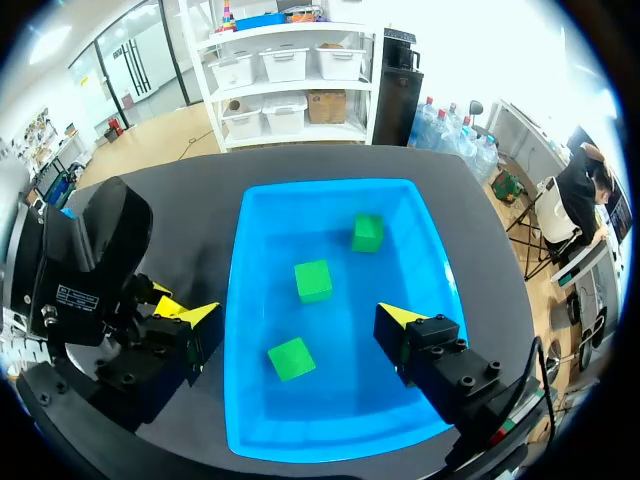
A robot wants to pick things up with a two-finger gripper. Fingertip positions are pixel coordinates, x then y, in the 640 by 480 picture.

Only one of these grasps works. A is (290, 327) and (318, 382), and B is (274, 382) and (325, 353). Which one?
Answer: A

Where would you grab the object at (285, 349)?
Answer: [[303, 388], [305, 328]]

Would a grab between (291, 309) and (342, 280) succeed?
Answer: Yes

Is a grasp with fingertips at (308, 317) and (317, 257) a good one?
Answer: Yes

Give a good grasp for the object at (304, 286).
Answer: [[287, 293], [339, 281]]

